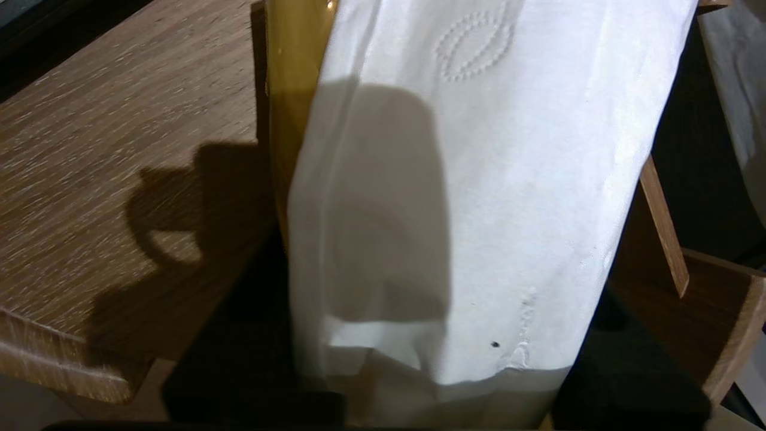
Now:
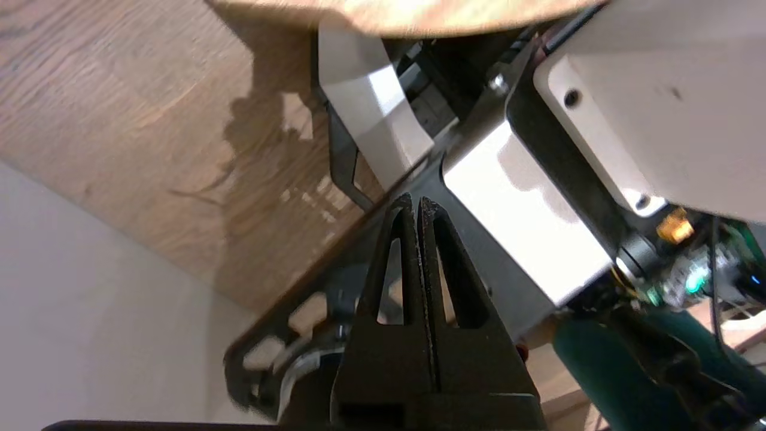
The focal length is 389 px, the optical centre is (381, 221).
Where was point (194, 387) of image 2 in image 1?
out of view
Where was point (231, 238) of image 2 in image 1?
out of view
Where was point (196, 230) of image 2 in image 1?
out of view
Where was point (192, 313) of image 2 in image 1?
out of view
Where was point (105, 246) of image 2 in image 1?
out of view
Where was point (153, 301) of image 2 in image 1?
out of view
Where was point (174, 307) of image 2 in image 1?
out of view
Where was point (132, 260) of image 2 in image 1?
out of view
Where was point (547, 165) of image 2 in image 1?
out of view
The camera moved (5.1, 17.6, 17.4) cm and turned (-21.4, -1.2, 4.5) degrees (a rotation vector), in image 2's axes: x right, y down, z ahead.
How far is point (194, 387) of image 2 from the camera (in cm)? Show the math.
Same point in image 1: out of view, so can't triangulate
Depth ≈ 65.2 cm
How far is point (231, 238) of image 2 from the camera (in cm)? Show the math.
Same point in image 1: out of view, so can't triangulate
Depth ≈ 80.9 cm
